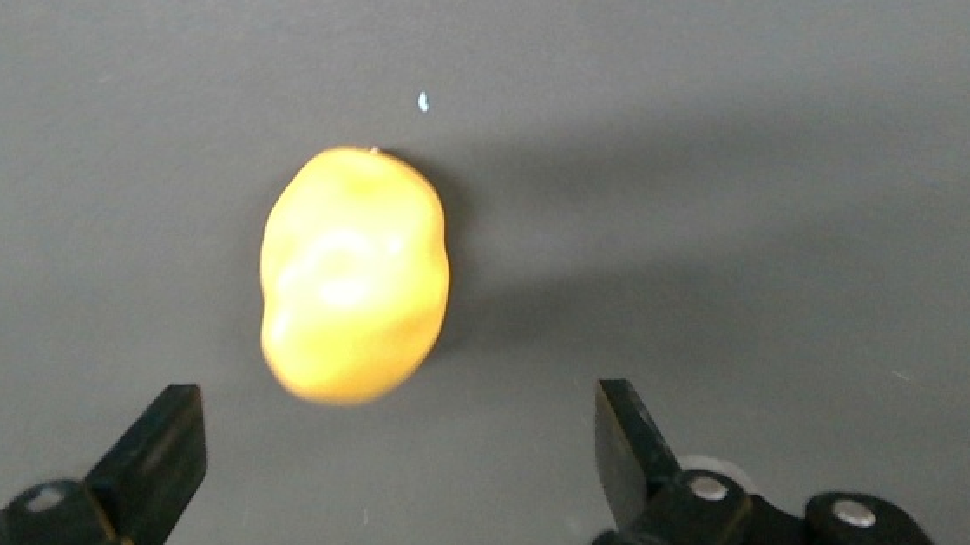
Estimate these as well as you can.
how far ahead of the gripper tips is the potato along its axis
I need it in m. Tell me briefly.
Approximately 0.070 m.
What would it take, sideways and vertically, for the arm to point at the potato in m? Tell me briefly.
About 0.021 m to the left and 0.021 m up.
